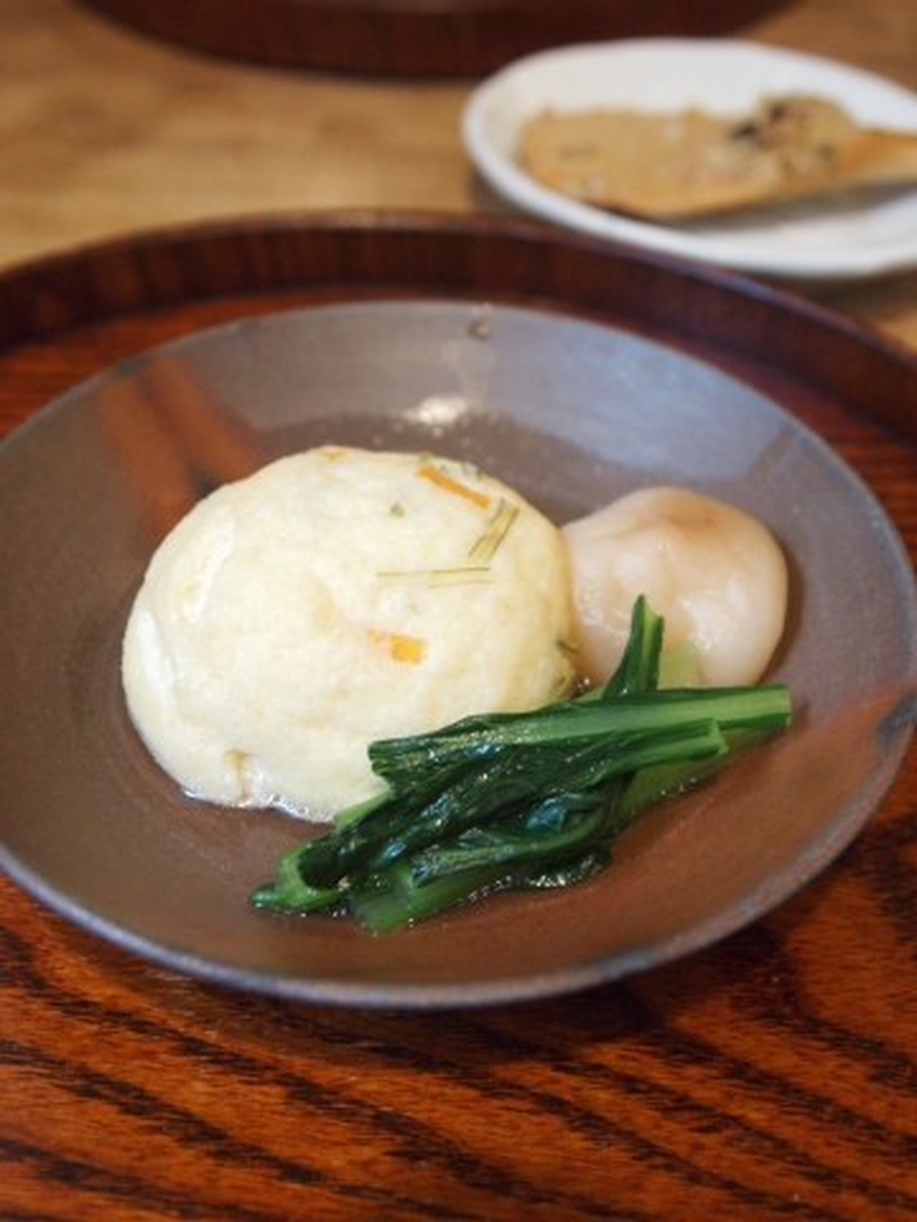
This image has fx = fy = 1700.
How long do you think the yellow garnish strand at column 452, row 484 is (m)? Digits only.

0.014

How big is the green leafy vegetable along its longest side (m)? Digits only.

0.087

